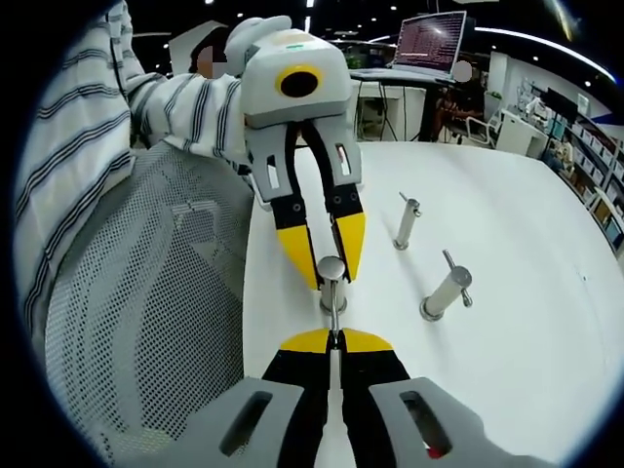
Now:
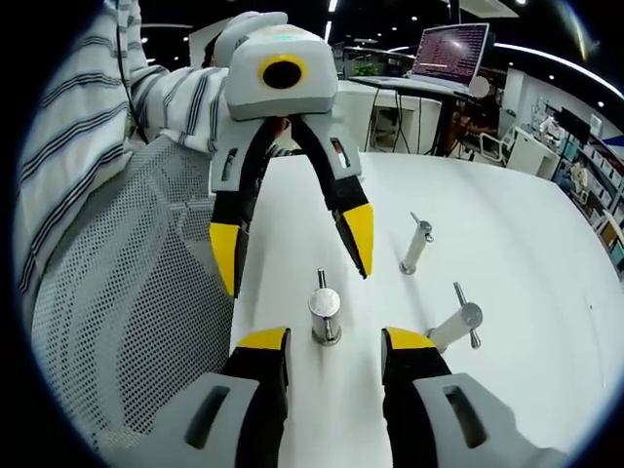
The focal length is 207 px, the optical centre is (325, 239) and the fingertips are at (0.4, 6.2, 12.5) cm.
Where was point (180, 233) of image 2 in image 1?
[186, 232]
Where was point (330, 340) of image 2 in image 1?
[336, 311]
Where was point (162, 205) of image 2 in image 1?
[167, 206]
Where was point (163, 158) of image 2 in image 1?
[163, 162]
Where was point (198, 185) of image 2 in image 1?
[198, 186]
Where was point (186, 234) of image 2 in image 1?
[192, 233]
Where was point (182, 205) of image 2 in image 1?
[186, 205]
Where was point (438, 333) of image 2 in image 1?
[434, 299]
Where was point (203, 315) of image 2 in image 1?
[211, 308]
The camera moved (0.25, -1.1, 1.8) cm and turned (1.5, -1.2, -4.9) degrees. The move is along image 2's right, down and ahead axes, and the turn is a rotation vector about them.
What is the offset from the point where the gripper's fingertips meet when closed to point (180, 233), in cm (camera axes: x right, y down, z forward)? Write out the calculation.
Same point in image 1: (186, 232)
Lens distortion: too large to triangulate
Depth: about 18.8 cm
Right of the camera: about -15.9 cm
Down from the camera: about -0.6 cm
From the fingertips = (right, down, depth) - fingertips = (-15.9, -0.6, 18.8) - (0.4, 6.2, 12.5) = (-16.3, -6.8, 6.3) cm
Is that point where the fingertips would close? no
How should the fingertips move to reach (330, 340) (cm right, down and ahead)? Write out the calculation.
Same point in image 1: (336, 311)
Lens distortion: too large to triangulate
Depth: about 15.3 cm
Right of the camera: about 0.4 cm
Down from the camera: about 8.2 cm
From the fingertips = (right, down, depth) - fingertips = (0.4, 8.2, 15.3) - (0.4, 6.2, 12.5) = (0.0, 2.0, 2.8) cm
Is that point where the fingertips would close? no
